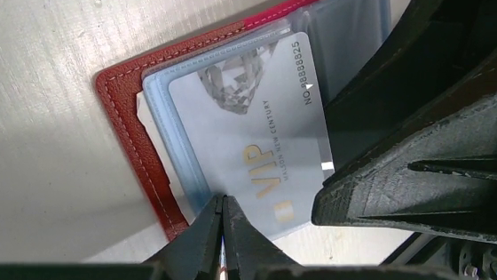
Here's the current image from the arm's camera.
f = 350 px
- If x were measured leftward from the right edge, which of the card holder at (x=119, y=82) and the image centre would have the higher x, the centre or the object?
- the object
- Suppose you stand behind the camera facing the same way. Which shoulder, left or right, is the card holder at (x=119, y=82) closer to?
- left
